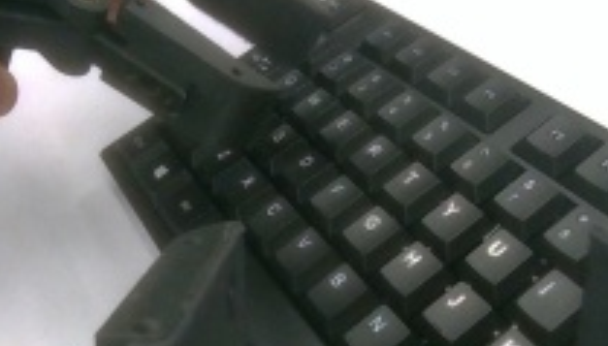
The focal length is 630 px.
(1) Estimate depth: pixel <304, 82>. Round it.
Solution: 24cm
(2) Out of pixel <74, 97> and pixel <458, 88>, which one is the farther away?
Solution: pixel <74, 97>
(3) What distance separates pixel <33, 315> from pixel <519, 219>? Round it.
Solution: 17cm
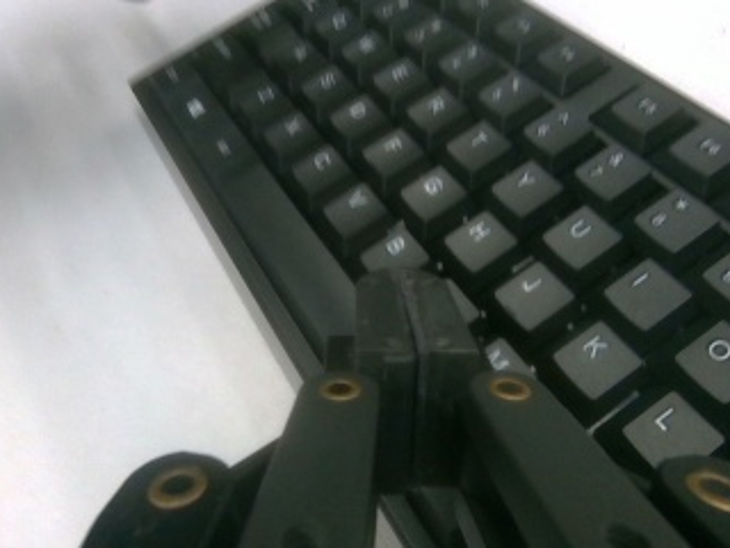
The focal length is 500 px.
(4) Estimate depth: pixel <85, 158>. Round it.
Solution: 19cm
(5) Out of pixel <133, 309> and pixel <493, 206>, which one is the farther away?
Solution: pixel <133, 309>
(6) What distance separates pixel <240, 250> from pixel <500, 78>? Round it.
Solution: 9cm
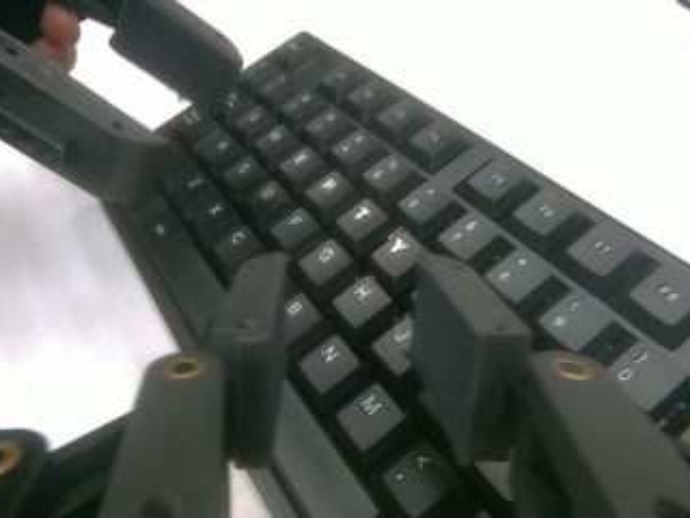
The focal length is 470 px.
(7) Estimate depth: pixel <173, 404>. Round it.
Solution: 6cm
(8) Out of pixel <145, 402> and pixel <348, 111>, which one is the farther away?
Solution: pixel <348, 111>
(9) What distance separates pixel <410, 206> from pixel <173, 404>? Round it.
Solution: 11cm
